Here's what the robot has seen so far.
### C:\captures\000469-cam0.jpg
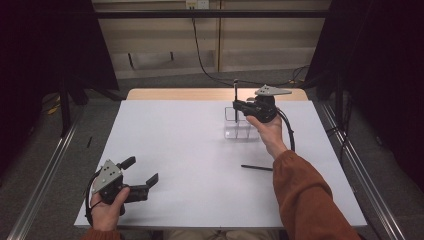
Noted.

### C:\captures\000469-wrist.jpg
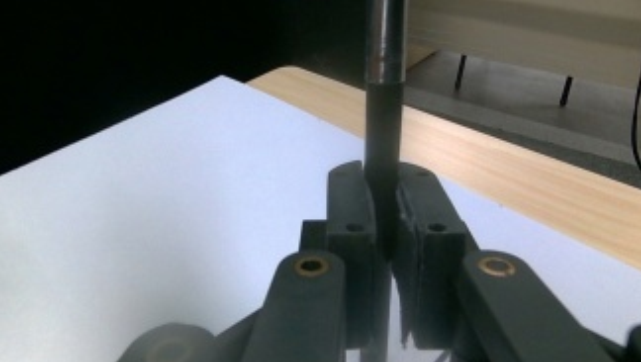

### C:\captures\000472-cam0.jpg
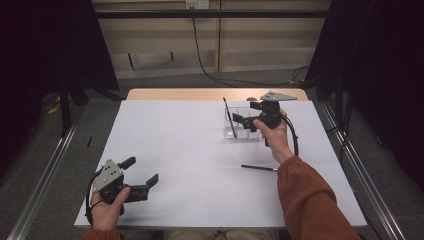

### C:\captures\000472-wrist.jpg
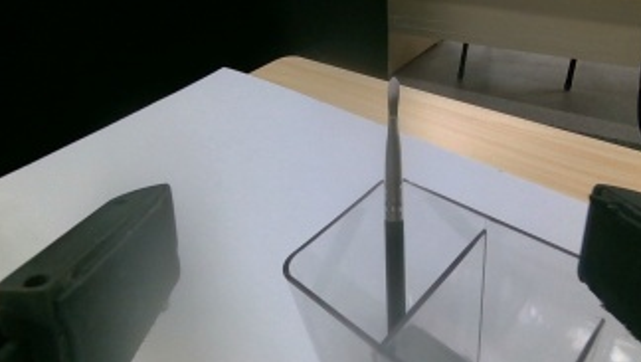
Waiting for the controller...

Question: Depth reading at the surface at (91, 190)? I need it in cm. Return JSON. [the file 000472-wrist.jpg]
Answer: {"answer_cm": 39.4}

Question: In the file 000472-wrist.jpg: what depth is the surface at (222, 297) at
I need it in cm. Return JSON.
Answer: {"answer_cm": 26.9}

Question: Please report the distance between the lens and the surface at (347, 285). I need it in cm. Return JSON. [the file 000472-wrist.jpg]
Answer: {"answer_cm": 17.0}

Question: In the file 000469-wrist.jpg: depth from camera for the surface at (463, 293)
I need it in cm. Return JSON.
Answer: {"answer_cm": 6.9}

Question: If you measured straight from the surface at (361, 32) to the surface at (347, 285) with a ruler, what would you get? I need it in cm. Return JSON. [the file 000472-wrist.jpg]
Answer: {"answer_cm": 115.4}

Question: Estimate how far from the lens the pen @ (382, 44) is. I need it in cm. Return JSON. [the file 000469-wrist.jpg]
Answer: {"answer_cm": 8.9}

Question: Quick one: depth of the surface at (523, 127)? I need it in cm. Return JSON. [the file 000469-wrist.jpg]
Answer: {"answer_cm": 149.5}

